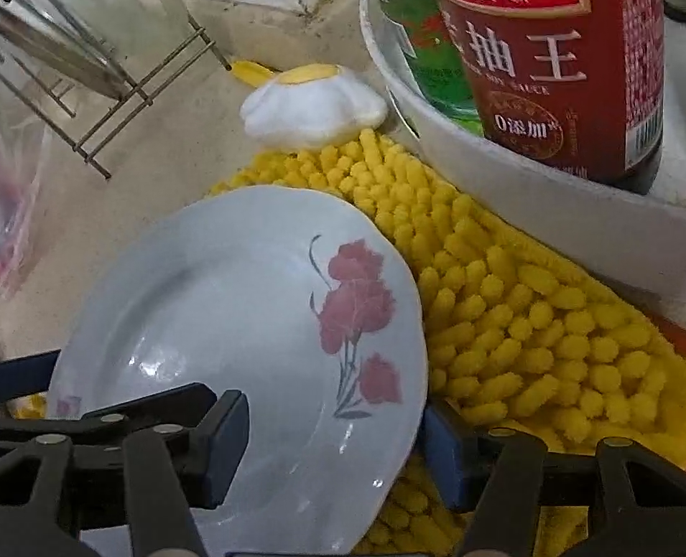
I'd like to know which is nearer the camera: the point at column 296, row 449 or the point at column 381, row 504. Answer: point at column 381, row 504
Along the optical axis, what's the offset from the point at column 552, row 45 to the point at column 465, row 235? [centimetres] Answer: 6.6
How far away from the viewer does the point at column 236, row 71 sit? [centimetres] Answer: 33.3
From the camera's point of view, how much farther is the point at column 104, row 85 than the plate @ column 253, row 314? [centimetres] Answer: 11.4
From the camera, how far is the point at column 503, row 203? [centimetres] Answer: 16.0
